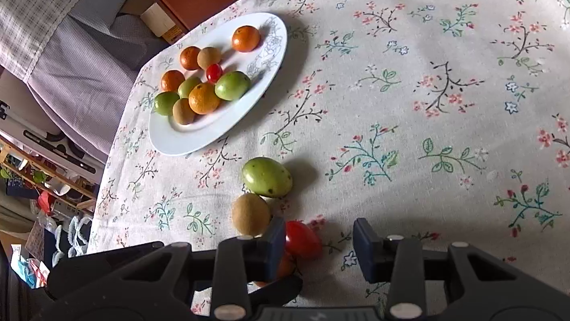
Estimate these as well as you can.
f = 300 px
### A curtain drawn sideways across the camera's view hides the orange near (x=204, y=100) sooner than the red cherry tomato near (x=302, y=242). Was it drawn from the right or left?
left

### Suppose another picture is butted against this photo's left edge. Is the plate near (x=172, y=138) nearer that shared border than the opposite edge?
yes

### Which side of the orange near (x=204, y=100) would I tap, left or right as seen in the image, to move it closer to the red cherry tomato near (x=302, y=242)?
left

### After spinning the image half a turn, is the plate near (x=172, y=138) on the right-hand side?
yes

